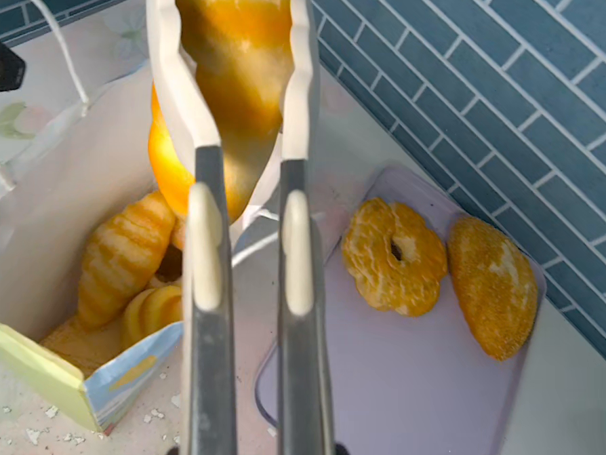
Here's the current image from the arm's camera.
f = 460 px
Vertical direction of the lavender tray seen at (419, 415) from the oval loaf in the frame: down
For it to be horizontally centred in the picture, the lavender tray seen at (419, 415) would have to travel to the left.
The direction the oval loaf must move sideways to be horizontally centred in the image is left.
